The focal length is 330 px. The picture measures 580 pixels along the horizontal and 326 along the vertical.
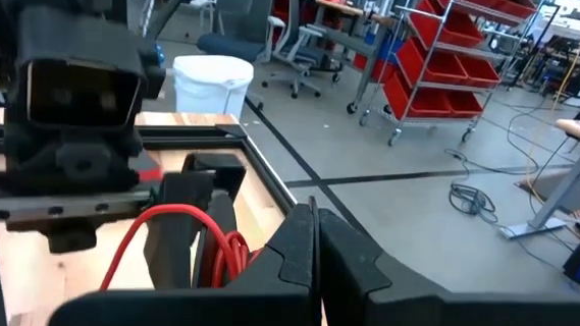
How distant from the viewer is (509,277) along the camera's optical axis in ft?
5.746

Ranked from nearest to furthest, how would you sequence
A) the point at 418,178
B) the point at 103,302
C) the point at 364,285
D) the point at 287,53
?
the point at 103,302, the point at 364,285, the point at 418,178, the point at 287,53

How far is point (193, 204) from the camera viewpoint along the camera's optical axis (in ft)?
0.576

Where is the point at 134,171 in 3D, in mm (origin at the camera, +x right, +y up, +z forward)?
(-86, -5, 178)

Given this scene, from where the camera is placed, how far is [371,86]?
3668mm

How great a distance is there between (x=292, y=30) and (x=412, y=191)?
79.21 inches

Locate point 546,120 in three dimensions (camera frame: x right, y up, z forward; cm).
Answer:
(375.4, 61.8, 485.6)

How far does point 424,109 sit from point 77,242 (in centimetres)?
320.2

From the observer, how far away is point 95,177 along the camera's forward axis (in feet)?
0.537

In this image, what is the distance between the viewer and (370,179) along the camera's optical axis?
235.7 cm

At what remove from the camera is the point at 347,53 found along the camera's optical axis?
3868 mm

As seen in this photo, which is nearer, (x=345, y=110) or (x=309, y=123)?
(x=309, y=123)

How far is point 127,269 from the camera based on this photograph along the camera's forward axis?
40.1 centimetres

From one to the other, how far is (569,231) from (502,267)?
37.82 inches

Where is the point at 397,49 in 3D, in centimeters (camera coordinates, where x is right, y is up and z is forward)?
(98.6, 104.9, 305.6)

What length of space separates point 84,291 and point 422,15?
3006 millimetres

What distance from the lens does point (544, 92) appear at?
492.0cm

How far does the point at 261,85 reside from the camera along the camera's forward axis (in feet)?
12.051

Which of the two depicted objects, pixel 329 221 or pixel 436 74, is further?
pixel 436 74

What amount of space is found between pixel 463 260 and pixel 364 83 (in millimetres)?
2080

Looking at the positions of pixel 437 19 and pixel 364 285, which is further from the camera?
pixel 437 19

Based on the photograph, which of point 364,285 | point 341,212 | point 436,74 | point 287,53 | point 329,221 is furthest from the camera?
point 287,53

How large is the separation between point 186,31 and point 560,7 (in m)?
5.101
